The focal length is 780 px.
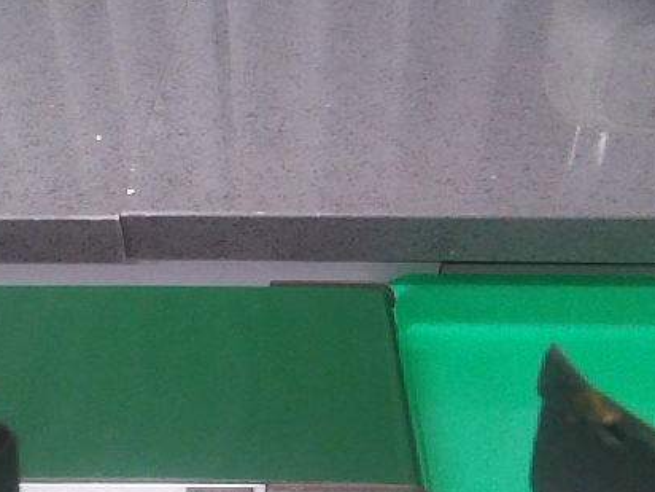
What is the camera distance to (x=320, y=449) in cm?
40.3

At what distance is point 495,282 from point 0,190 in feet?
1.170

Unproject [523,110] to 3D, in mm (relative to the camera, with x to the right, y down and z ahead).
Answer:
(159, -111, 659)

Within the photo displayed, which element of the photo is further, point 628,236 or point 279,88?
point 279,88

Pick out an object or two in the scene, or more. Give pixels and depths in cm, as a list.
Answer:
- green tray (496, 344): 57.1 cm

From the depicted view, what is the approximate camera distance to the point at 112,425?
408 mm

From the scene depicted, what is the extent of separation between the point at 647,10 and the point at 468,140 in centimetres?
36.1

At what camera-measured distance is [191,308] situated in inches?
18.92

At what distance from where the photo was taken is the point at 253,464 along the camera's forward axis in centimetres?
39.4

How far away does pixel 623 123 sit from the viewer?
645mm

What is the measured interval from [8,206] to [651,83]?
0.538m

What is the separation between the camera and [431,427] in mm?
508

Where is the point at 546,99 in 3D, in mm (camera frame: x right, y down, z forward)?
(181, -123, 676)

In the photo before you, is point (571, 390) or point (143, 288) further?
point (143, 288)

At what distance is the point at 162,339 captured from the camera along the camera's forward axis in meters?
0.458

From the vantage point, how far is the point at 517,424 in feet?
1.682

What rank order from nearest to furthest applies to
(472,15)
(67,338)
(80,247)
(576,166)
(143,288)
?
(67,338)
(143,288)
(80,247)
(576,166)
(472,15)

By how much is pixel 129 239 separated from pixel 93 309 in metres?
0.071
